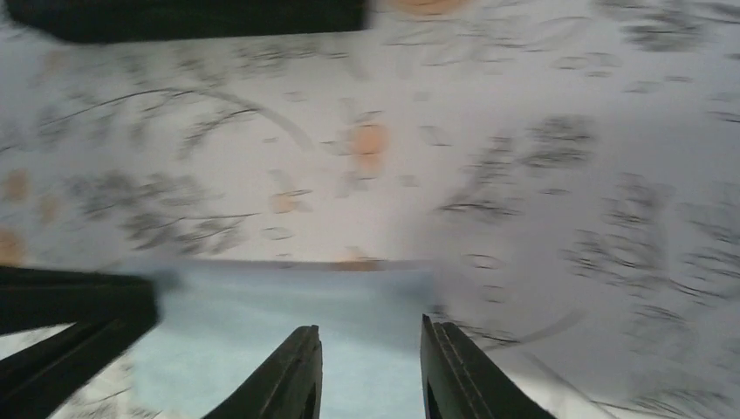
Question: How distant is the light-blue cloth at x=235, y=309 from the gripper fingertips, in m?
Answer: It measures 0.085 metres.

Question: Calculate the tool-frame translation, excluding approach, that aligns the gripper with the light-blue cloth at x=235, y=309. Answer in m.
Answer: Go 0.060 metres to the left and 0.032 metres down.

